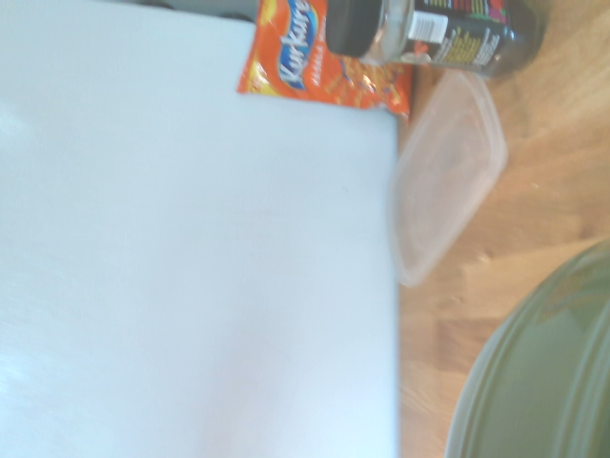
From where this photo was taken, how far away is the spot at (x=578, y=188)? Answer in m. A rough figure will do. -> 0.38 m
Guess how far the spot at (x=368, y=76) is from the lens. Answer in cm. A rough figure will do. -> 65 cm
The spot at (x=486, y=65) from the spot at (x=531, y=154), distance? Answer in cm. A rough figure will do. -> 7 cm
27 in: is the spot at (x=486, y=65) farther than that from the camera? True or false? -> False
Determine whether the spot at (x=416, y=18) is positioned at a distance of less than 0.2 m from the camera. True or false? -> False
